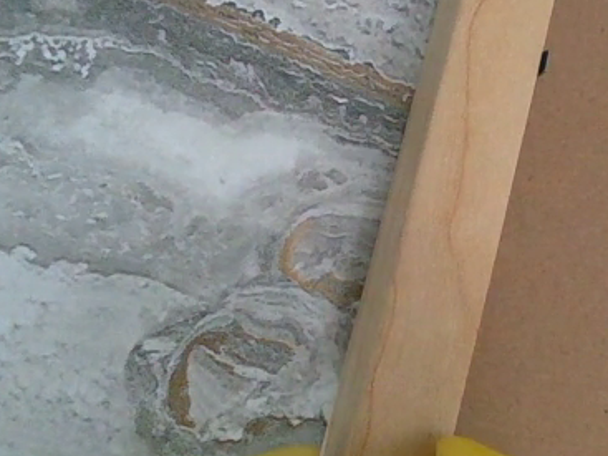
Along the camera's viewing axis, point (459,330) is 4 inches out.
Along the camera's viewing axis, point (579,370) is 4 inches out.
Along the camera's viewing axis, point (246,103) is 4 inches out.
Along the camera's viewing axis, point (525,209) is 4 inches out.
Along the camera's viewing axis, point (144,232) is 4 inches out.
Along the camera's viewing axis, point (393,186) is 4 inches out.
